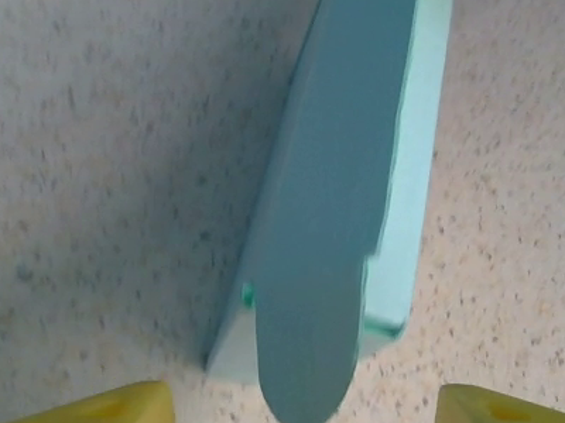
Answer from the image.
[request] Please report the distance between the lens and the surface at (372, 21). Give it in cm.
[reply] 14.2
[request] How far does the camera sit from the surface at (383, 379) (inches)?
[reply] 9.1
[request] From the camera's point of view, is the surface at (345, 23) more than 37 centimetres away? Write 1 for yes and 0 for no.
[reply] 0
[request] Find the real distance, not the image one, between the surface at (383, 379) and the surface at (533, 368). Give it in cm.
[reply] 7.4
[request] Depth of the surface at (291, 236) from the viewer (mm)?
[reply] 123
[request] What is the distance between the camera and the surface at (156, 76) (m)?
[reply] 0.266
